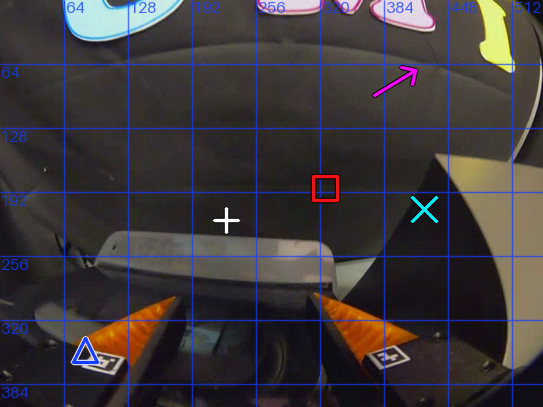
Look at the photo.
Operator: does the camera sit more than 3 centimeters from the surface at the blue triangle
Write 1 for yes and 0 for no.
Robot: 1
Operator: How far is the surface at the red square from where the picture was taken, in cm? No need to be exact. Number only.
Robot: 61
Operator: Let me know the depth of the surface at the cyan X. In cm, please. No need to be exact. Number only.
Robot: 18
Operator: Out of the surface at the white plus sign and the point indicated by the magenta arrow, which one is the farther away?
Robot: surface at the white plus sign
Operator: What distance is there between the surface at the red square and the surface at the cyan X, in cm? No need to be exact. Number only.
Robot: 44
